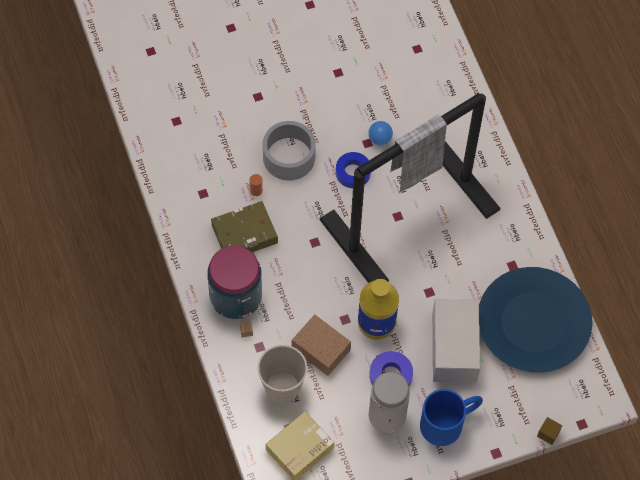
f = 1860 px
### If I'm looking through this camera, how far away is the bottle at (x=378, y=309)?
2.99 m.

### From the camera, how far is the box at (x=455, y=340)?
3.02 m.

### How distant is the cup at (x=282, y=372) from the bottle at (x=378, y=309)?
0.20 m.

